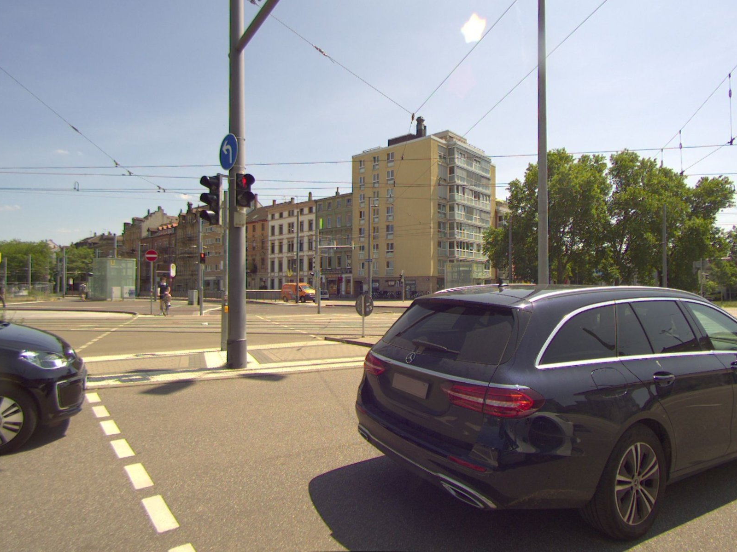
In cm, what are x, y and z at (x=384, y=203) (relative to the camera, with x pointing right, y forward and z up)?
(245, 7061, 1092)

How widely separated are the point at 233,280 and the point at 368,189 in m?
66.6

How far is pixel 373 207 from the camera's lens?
2847 inches

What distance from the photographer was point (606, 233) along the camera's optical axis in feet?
199

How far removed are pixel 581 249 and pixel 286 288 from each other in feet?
154

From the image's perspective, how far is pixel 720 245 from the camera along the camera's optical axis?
6149 cm

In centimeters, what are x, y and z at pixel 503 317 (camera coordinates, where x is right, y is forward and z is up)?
(72, 241, -21)

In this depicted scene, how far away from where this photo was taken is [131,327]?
14.9 m

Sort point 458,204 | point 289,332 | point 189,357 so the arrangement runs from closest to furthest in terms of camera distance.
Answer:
point 189,357, point 289,332, point 458,204

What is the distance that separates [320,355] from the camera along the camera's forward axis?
8.73m

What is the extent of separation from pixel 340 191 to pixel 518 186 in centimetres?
2849

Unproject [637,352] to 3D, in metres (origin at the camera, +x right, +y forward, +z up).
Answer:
(1.67, 2.82, -0.46)

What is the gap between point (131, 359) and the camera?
8399 mm

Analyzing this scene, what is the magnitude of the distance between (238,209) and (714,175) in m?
76.4

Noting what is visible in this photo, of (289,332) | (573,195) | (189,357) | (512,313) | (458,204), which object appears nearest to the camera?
(512,313)

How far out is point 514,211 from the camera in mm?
64787

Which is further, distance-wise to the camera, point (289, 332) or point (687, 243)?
point (687, 243)

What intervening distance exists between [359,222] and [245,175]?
66.9 meters

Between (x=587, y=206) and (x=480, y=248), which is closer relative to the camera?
(x=587, y=206)

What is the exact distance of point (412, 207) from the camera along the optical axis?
220ft

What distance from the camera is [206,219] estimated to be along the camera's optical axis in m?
7.56

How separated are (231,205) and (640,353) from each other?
6381 millimetres

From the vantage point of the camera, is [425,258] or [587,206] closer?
[587,206]
